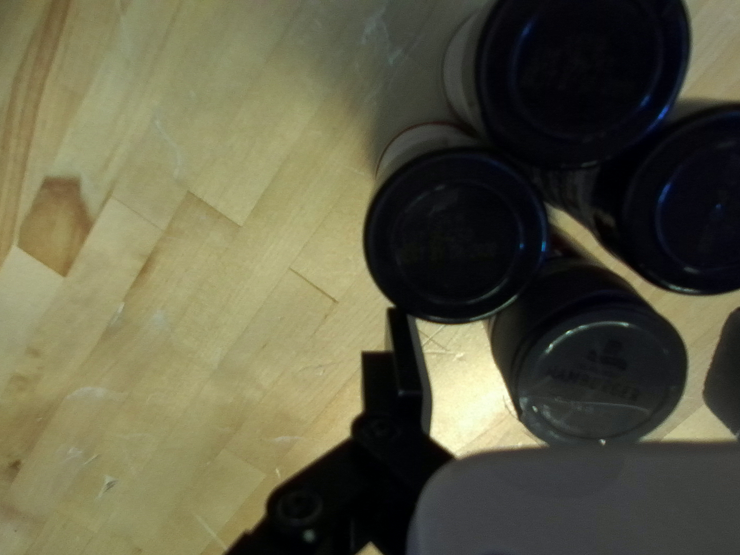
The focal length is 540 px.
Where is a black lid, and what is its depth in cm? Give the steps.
Position in the image: (457, 222)
Edges: (394, 302), (513, 168)
Size in the image = √((513 - 394)² + (302 - 168)²) = 179 px
Actual size ≈ 4.2 cm
Depth = focal length · actual size / size in the image = 540 · 4.2 / 179 = 12.7 cm
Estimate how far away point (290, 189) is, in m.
0.238
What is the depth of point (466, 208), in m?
0.126
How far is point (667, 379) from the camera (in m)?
0.133
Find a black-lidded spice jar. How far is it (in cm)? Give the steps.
Position in the image: (590, 359)
Edges: (532, 433), (635, 291)
Size in the image = √((635 - 532)² + (433 - 291)²) = 175 px
Actual size ≈ 4.4 cm
Depth = focal length · actual size / size in the image = 540 · 4.4 / 175 = 13.6 cm
